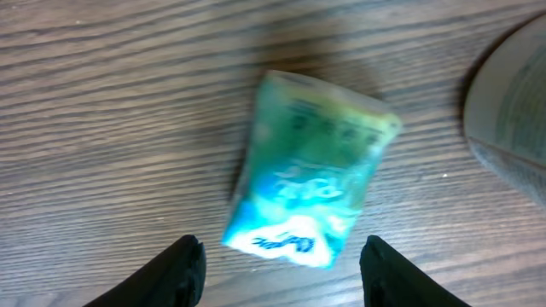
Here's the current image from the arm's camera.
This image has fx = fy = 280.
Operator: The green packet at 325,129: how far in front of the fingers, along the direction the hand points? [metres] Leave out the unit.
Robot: 0.021
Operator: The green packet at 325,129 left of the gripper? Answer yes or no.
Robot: No
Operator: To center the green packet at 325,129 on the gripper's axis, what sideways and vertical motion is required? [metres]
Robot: right 0.019 and up 0.037
